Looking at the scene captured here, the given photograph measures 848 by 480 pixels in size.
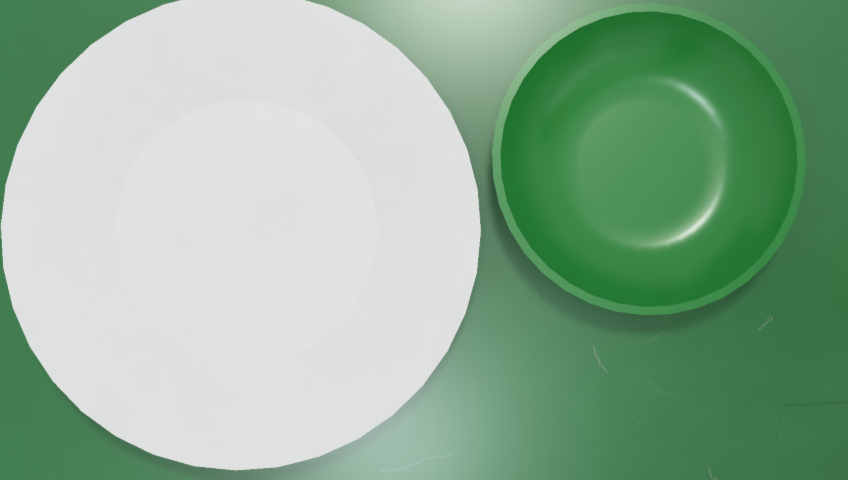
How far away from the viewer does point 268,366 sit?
19.61 inches

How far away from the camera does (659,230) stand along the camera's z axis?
1.646 feet

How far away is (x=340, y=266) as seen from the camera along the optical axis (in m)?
0.501

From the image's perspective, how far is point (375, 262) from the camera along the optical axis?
1.643 feet

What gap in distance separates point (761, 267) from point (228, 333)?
19.4 cm

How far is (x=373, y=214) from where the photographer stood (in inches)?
19.77

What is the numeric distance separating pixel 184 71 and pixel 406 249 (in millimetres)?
105

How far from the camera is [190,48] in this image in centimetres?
49.7

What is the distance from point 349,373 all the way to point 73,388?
0.099 metres

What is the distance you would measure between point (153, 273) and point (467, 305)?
0.383ft

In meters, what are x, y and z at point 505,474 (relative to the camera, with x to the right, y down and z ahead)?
(0.030, 0.086, 0.501)

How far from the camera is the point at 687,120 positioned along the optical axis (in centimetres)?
50.4

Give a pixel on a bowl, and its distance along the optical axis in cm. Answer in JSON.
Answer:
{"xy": [648, 159], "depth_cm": 50.3}

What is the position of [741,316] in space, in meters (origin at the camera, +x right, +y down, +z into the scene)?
(0.118, 0.028, 0.504)

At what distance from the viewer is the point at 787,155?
1.605ft
